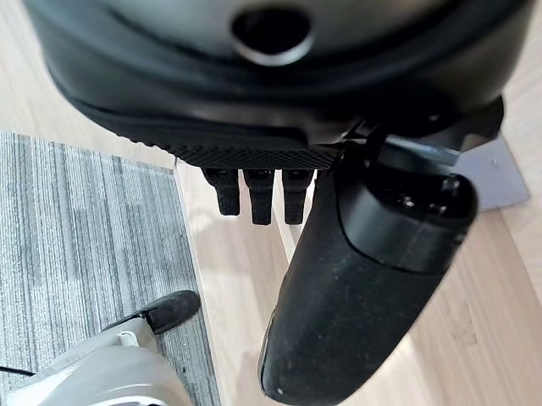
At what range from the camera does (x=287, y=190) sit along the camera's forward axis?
0.145 metres

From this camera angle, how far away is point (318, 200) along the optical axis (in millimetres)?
69

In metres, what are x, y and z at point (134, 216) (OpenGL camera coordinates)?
(-0.350, -0.007, -0.606)

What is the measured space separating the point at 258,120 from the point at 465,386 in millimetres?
283

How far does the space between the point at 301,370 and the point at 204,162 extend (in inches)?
2.86

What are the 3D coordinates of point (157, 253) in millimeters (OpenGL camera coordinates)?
(-293, -94, -597)

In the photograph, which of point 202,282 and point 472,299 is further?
point 202,282

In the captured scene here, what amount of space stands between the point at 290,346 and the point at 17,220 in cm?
70.5

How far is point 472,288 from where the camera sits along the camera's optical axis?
0.254 meters

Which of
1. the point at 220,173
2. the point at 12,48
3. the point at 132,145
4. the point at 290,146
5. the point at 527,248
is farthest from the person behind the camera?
the point at 132,145

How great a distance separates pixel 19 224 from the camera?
0.521m

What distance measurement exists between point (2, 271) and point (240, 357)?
1.618 ft

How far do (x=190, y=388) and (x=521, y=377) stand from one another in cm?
55.5

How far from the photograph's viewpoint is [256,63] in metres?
0.044

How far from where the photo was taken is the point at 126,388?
245 mm

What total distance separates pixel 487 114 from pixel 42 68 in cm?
60.1

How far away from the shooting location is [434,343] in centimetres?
21.7

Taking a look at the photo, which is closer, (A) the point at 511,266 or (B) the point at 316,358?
(B) the point at 316,358

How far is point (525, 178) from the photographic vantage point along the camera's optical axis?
1.035ft

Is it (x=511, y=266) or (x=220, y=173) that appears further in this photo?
(x=511, y=266)

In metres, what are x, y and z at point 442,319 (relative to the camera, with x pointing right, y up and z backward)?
(0.143, -0.095, -0.229)

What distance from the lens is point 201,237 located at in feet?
1.965

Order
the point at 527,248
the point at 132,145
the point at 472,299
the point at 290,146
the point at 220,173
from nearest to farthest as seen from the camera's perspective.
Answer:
the point at 290,146, the point at 220,173, the point at 472,299, the point at 527,248, the point at 132,145
